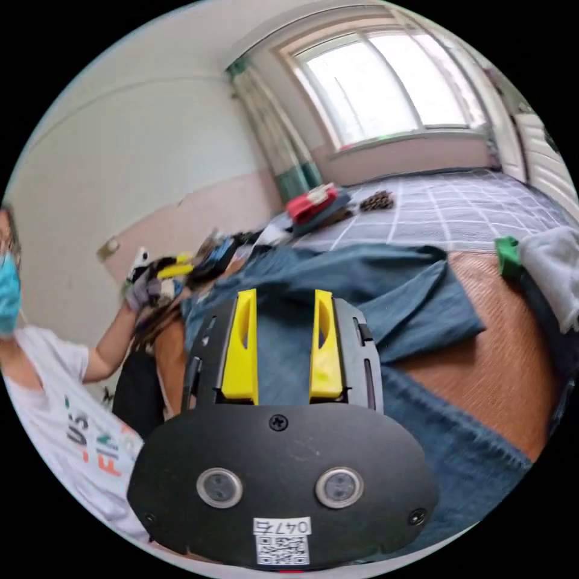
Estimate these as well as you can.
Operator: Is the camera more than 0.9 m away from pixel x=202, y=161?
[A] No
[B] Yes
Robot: B
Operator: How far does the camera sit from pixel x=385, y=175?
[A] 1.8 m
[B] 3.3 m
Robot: A
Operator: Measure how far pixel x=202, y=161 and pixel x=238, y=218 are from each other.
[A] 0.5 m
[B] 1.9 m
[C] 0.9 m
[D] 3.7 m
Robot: C
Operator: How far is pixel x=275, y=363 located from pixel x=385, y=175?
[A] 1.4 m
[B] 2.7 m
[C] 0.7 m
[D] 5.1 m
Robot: B
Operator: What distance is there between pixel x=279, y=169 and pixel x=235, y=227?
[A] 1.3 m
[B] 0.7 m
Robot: A
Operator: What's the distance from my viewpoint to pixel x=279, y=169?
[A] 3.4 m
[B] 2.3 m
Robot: B
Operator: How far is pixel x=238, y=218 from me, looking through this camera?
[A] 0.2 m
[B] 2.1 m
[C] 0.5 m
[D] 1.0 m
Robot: B
